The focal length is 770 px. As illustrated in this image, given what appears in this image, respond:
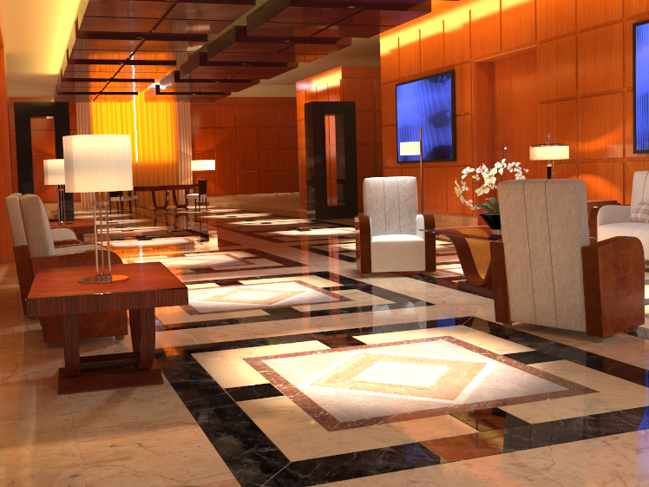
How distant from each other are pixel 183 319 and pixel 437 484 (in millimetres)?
3302

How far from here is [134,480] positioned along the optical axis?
2690mm

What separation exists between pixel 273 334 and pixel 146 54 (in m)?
10.2

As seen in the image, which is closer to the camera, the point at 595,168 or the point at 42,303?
the point at 42,303

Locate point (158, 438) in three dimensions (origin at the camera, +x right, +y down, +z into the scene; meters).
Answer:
(-0.67, 0.79, 3.11)

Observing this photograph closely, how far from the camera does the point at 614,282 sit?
4.63 meters

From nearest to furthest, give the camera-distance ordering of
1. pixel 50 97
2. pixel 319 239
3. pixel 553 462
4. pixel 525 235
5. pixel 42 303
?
1. pixel 553 462
2. pixel 42 303
3. pixel 525 235
4. pixel 319 239
5. pixel 50 97

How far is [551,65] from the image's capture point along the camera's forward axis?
10137 mm

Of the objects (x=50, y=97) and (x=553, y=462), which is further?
(x=50, y=97)

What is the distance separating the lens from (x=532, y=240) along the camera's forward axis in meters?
4.78

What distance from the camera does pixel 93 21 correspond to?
35.2ft

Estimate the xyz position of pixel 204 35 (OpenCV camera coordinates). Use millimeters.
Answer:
(-2028, -3517, 12793)

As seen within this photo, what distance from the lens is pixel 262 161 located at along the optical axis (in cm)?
2773

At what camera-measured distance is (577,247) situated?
4570mm

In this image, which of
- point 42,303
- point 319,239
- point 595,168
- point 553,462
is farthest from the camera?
point 319,239

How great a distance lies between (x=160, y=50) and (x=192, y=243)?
4.04 m

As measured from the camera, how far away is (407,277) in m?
7.50

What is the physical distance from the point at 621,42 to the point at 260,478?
311 inches

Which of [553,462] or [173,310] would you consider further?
[173,310]

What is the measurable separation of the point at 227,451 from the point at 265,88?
25.5 metres

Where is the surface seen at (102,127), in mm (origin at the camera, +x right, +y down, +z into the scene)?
(-7478, -3921, 25481)

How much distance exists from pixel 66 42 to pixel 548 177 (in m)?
12.4

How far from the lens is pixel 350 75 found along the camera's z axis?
18400 millimetres
